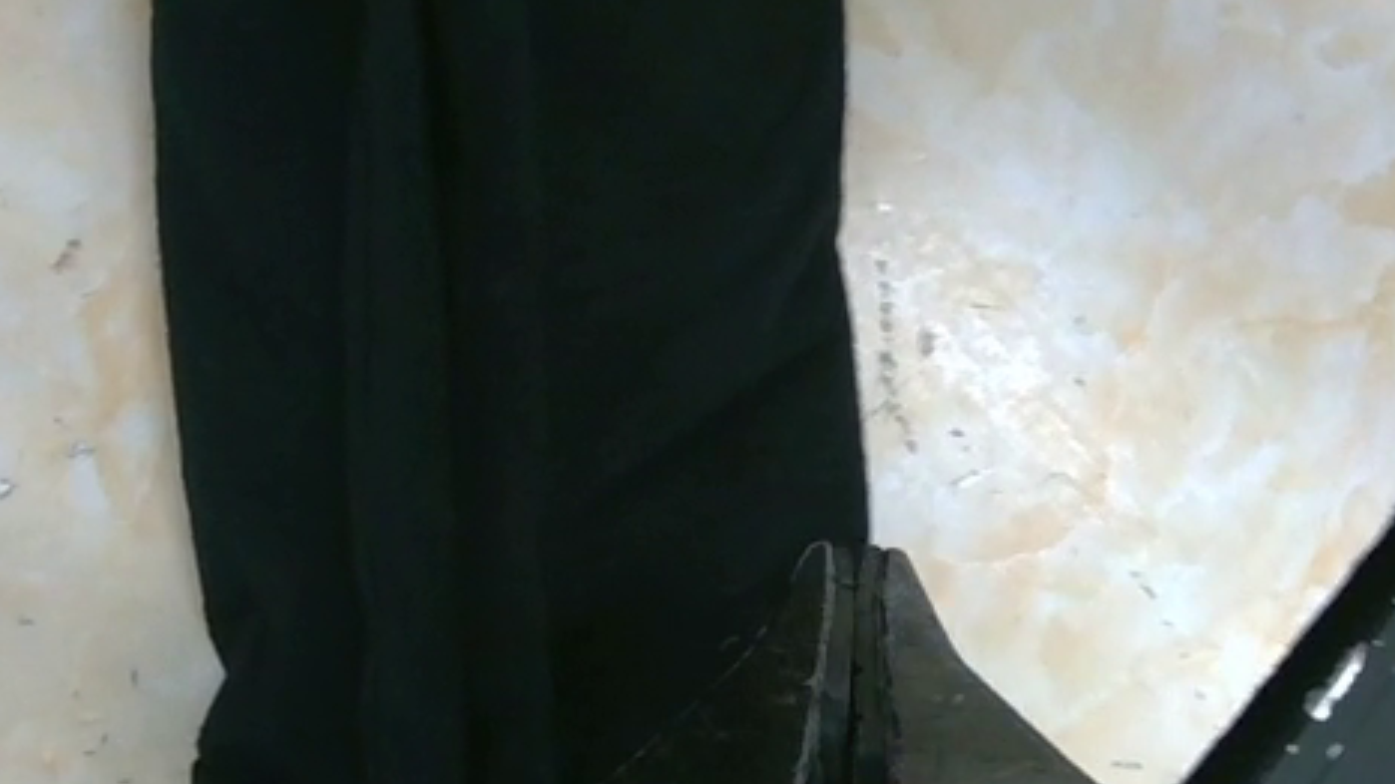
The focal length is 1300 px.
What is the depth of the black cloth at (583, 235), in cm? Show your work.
Physical size: about 9.6 cm
Edges: (163, 258), (836, 222)
Apparent size = sqrt((836 - 163)^2 + (258 - 222)^2) = 674 px
Distance from the camera = focal length * physical size / apparent size = 1300 * 9.6 / 674 = 18.5 cm
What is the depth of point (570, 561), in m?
0.188
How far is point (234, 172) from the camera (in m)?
0.173
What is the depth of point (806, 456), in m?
0.203
